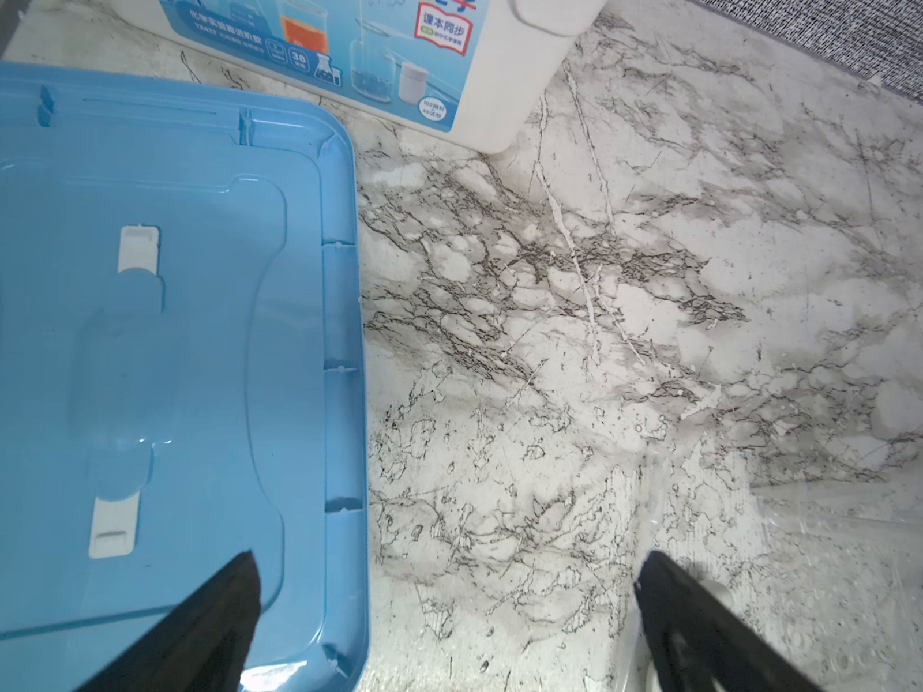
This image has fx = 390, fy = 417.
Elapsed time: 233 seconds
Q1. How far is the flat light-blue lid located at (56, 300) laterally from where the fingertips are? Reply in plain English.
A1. The horizontal offset in the image from the tool tip to the flat light-blue lid located at (56, 300) is 20.6 cm left.

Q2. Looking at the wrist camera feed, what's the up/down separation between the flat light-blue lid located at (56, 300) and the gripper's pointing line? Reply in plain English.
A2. The gripper's vertical error to the flat light-blue lid located at (56, 300), expressed in its own frame, is 2.0 cm up.

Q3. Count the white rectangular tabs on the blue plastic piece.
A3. Two

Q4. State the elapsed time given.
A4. The elapsed time is 233 seconds.

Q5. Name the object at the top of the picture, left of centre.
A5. It is a white container with a blue printed label showing Chinese text and pictures of beakers.

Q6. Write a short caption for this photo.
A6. A robot gripper hovers over a marble-patterned surface with a blue plastic lid or tray and a printed container on it.

